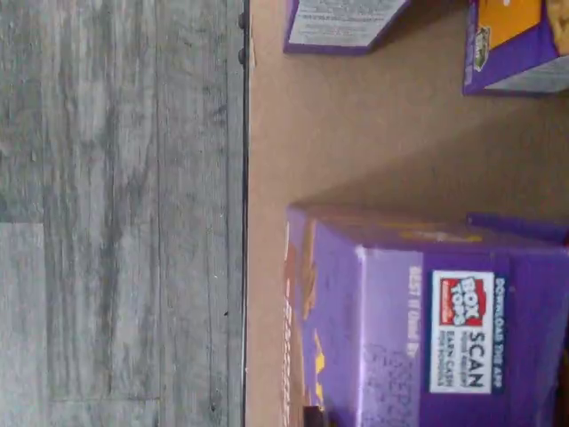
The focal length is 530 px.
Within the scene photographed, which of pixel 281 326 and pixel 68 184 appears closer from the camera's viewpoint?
pixel 281 326

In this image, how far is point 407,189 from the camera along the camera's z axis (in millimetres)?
313

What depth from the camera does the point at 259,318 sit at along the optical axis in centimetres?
31.2

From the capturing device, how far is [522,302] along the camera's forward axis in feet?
0.361

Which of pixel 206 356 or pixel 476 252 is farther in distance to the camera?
pixel 206 356

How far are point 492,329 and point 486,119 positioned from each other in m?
0.230

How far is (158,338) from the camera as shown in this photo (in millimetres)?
377

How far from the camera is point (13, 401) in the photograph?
37.2 centimetres

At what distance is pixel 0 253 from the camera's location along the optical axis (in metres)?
0.364

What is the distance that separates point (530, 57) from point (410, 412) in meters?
0.186

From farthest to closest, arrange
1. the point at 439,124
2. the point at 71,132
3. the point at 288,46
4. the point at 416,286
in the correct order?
1. the point at 71,132
2. the point at 439,124
3. the point at 288,46
4. the point at 416,286

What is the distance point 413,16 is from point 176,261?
219 millimetres

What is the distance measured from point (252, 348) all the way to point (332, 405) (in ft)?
0.585

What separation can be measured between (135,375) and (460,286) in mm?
320

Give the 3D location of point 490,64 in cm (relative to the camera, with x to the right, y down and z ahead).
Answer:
(10.0, -8.0, 27.3)

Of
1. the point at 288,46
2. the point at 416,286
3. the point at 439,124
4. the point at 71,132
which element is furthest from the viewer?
the point at 71,132

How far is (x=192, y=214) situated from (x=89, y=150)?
0.264 ft

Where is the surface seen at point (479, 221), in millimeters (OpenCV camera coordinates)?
(104, -1, 297)

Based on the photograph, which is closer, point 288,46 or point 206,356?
point 288,46

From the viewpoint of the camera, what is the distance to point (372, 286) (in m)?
0.109

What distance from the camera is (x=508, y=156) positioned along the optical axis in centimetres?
31.5

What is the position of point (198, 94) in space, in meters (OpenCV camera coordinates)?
(-0.064, -0.088, 0.366)

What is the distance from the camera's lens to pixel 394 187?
12.30 inches
